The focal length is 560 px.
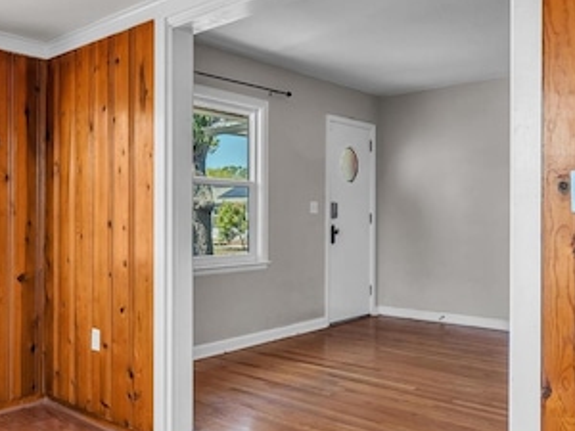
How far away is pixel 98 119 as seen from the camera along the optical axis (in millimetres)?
3149

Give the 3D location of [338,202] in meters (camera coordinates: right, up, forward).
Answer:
(0.48, 0.13, 5.71)

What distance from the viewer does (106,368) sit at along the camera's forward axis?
121 inches

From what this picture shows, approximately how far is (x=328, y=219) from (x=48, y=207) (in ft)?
9.30

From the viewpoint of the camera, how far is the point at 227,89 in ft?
14.5

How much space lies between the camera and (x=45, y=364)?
11.3ft

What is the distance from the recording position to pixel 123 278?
299 centimetres

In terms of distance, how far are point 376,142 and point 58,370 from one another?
13.6ft

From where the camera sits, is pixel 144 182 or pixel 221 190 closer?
pixel 144 182

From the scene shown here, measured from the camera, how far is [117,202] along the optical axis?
3036mm

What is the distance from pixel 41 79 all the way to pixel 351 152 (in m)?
3.31

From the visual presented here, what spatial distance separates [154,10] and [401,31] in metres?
1.82

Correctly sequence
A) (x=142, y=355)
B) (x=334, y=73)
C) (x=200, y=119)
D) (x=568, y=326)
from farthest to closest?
(x=334, y=73), (x=200, y=119), (x=142, y=355), (x=568, y=326)

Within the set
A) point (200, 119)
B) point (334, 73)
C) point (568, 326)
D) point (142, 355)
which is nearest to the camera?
point (568, 326)

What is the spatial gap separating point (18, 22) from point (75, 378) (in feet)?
6.97

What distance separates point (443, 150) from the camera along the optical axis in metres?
5.89

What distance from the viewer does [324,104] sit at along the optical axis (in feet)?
18.0

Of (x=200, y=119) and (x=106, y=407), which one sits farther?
(x=200, y=119)

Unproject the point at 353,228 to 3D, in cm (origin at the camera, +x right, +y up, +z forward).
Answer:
(65, -14, 592)

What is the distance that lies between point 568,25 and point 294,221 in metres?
3.59

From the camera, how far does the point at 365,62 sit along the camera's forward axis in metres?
4.77

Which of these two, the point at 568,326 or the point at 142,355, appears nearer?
the point at 568,326

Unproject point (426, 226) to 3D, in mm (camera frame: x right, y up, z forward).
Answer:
(1392, -118, 5997)
